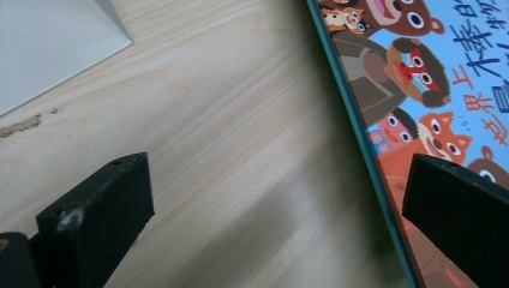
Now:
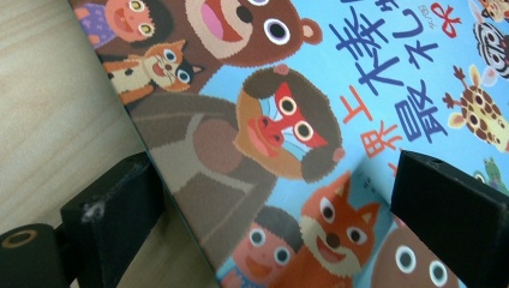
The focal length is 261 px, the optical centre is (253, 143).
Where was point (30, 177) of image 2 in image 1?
[173, 135]
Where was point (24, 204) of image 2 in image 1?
[169, 153]
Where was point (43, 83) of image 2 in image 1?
[184, 73]
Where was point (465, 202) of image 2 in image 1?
on the gripper
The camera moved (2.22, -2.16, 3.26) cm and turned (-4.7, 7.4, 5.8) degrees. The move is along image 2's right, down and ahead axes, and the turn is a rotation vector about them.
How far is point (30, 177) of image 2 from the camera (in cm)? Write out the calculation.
Same point in image 1: (173, 135)
Lens distortion: small
Corrected for the turn = (173, 135) rotated by (4.7, -7.4, -5.8) degrees = (132, 123)
Disparity in x = 132 - 30 = 102 px
Pixels from centre = 132 - 253 = -121 px
Depth = (focal length · move right - pixels from centre · move ahead) / disparity = (261 · 2.22 - (-121) · 3.26) / 102 = (579.42 - (-394.46)) / 102 = 973.88 / 102 = 9.5 cm
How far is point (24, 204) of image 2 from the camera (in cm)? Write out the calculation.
Same point in image 1: (169, 153)
Lens distortion: small
Corrected for the turn = (169, 153) rotated by (4.7, -7.4, -5.8) degrees = (131, 142)
Disparity in x = 131 - 24 = 107 px
Pixels from centre = 131 - 253 = -122 px
Depth = (focal length · move right - pixels from centre · move ahead) / disparity = (261 · 2.22 - (-122) · 3.26) / 107 = (579.42 - (-397.72)) / 107 = 977.14 / 107 = 9.1 cm
